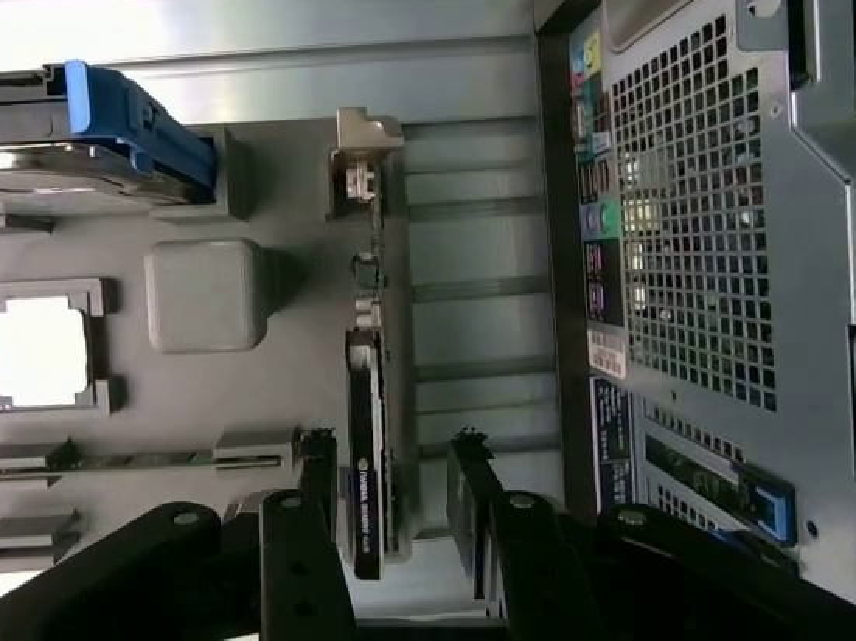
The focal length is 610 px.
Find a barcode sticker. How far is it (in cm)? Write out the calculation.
Position in the image: (606, 349)
Edge pixels: (606, 334), (606, 373)
Size in pixels = 373 - 334 = 39 px
Actual size ~ 1.7 cm
Distance from the camera = focal length * actual size / size in pixels = 610 * 1.7 / 39 = 26.6 cm
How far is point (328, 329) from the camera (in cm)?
29.5
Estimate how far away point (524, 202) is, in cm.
29.7
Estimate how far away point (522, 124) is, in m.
0.295
